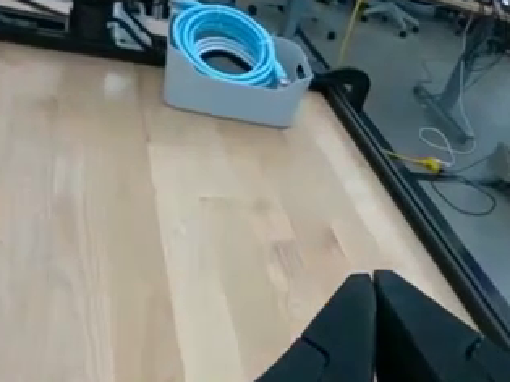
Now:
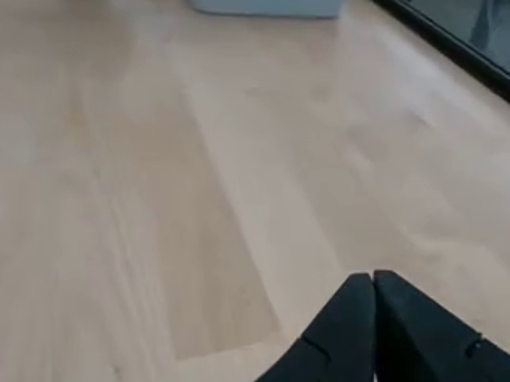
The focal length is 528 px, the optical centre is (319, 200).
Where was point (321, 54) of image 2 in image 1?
[272, 162]
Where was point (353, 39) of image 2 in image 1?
[301, 147]
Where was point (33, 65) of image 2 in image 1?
[38, 158]
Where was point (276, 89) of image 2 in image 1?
[227, 198]
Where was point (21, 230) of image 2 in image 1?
[22, 317]
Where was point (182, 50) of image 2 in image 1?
[158, 150]
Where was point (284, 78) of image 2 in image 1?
[236, 186]
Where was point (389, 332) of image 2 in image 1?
on the gripper
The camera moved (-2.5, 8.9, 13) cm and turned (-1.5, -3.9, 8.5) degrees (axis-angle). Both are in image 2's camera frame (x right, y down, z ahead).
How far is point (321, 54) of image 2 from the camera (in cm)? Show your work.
Same point in image 1: (272, 162)
Lens distortion: small
Corrected for the turn = (272, 162) rotated by (1.5, 3.9, -8.5) degrees = (302, 153)
Shift in y = 153 - 54 = 99 px
Pixels from centre = 153 - 200 = -47 px
Depth = (focal length * move down - pixels from centre * move ahead) / shift = (528 * 8.9 - (-47) * 13) / 99 = (4699.2 - (-611)) / 99 = 5310.2 / 99 = 53.6 cm
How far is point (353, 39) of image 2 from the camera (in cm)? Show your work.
Same point in image 1: (301, 147)
Lens distortion: small
Corrected for the turn = (301, 147) rotated by (1.5, 3.9, -8.5) degrees = (328, 134)
Shift in y = 134 - 39 = 95 px
Pixels from centre = 134 - 200 = -66 px
Depth = (focal length * move down - pixels from centre * move ahead) / shift = (528 * 8.9 - (-66) * 13) / 95 = (4699.2 - (-858)) / 95 = 5557.2 / 95 = 58.5 cm
